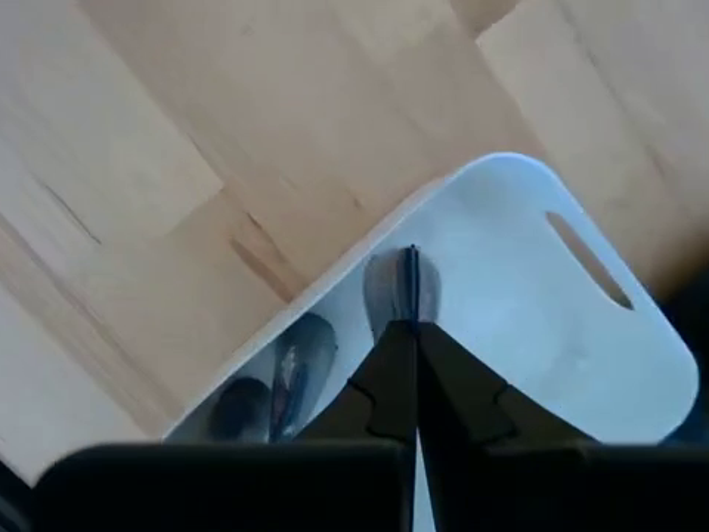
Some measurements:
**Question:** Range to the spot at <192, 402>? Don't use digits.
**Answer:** twenty-six centimetres

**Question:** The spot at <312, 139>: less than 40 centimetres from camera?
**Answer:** yes

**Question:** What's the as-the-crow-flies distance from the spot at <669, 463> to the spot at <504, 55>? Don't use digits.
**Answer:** twenty-four centimetres

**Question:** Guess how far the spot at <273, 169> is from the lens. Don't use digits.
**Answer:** twenty-four centimetres

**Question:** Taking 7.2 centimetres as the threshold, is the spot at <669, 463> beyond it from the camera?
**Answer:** no

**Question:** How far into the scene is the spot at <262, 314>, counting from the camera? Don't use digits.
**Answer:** twenty-five centimetres

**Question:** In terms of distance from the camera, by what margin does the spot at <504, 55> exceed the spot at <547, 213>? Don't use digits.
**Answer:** four centimetres

